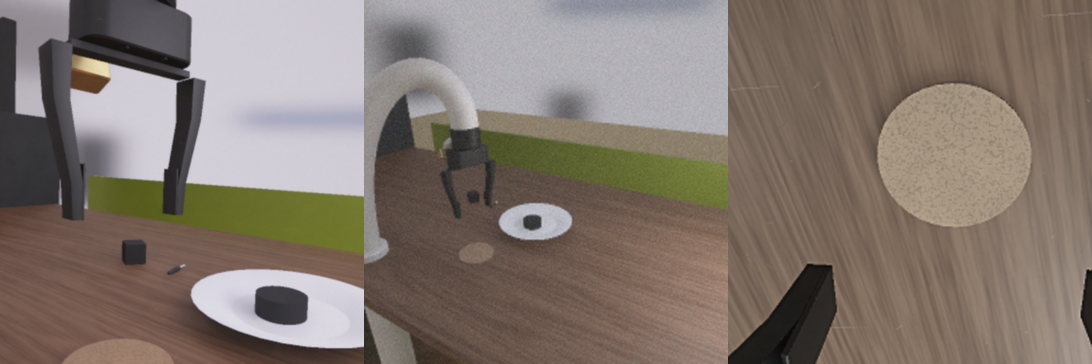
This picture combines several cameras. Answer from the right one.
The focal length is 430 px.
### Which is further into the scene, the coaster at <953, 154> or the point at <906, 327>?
point at <906, 327>

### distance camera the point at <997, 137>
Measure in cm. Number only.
24

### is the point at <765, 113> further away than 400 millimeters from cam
No

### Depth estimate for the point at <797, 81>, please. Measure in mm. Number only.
246

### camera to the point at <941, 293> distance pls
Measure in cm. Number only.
29

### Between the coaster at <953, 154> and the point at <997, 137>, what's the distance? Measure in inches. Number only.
1

